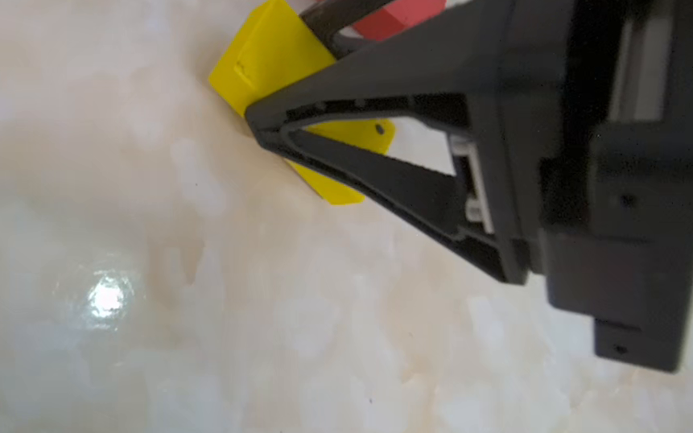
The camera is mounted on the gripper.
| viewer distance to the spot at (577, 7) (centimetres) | 10 |
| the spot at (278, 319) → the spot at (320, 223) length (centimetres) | 4 |
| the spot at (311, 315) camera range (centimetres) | 18 |
